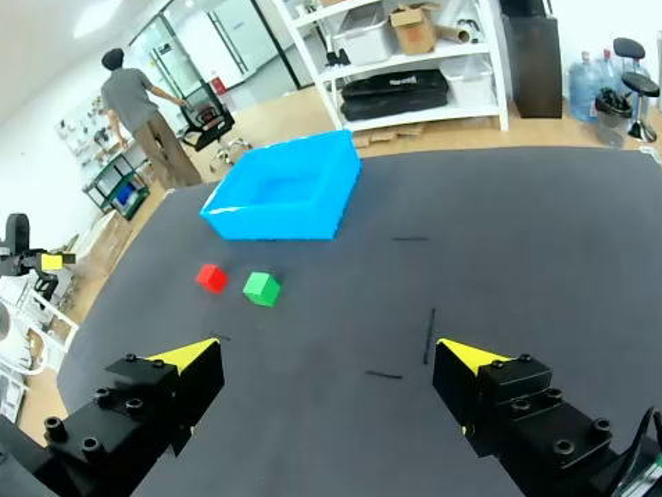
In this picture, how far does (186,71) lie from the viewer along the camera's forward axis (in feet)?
10.892

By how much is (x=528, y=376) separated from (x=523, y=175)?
0.360m

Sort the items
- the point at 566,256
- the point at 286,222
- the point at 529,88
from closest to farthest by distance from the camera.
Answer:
the point at 566,256
the point at 286,222
the point at 529,88

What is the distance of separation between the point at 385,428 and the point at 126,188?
4190mm

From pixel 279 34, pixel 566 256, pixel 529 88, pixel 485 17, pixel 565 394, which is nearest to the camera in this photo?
pixel 565 394

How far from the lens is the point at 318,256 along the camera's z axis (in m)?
0.385

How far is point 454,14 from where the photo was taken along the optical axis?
4.213ft

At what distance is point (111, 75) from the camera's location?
1.360m

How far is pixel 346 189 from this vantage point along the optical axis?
0.420 meters

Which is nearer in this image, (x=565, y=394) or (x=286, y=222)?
(x=565, y=394)

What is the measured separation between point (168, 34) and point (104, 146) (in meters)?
1.819

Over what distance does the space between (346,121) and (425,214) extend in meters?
1.767

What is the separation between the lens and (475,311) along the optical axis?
0.831 feet

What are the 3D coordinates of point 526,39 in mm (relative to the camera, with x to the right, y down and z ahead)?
(1077, -1157, 1039)

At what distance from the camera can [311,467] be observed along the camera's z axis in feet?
0.703

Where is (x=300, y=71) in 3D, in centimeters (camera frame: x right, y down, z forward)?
(-39.8, -223.0, 322.0)

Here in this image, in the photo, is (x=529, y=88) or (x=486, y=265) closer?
(x=486, y=265)

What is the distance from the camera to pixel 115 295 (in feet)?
1.838

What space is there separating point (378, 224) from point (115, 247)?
3.304 meters

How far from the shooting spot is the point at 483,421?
6.6 centimetres

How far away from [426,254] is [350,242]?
10.3 centimetres

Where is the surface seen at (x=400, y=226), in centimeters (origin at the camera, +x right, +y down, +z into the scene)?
(8.7, -2.7, 36.1)

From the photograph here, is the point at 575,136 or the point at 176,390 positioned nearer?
the point at 176,390
